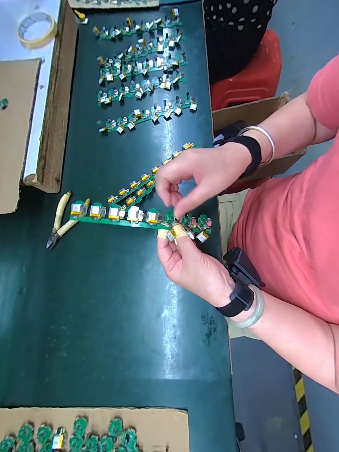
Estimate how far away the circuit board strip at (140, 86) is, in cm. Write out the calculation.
Edges: (97, 97), (183, 80)
Real span across the line of sight ≈ 21.6 cm
Span in the image = √((183 - 97)² + (97 - 80)²) = 88 px
Focal length ≈ 160 px
Distance = focal length × real span / span in the image = 160 × 21.6 / 88 = 39.3 cm
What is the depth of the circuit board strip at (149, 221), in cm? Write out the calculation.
Edges: (70, 212), (211, 230)
Real span across the line of sight ≈ 21.7 cm
Span in the image = √((211 - 70)² + (230 - 212)²) = 142 px
Distance = focal length × real span / span in the image = 160 × 21.7 / 142 = 24.5 cm
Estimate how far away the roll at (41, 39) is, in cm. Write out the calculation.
Edges: (17, 30), (57, 30)
Real span across the line of sight ≈ 8.8 cm
Span in the image = 57 - 17 = 40 px
Distance = focal length × real span / span in the image = 160 × 8.8 / 40 = 35.2 cm
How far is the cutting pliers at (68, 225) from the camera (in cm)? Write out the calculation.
Edges: (70, 191), (50, 249)
Real span across the line of sight ≈ 12.7 cm
Span in the image = √((70 - 50)² + (249 - 191)²) = 61 px
Distance = focal length × real span / span in the image = 160 × 12.7 / 61 = 33.3 cm
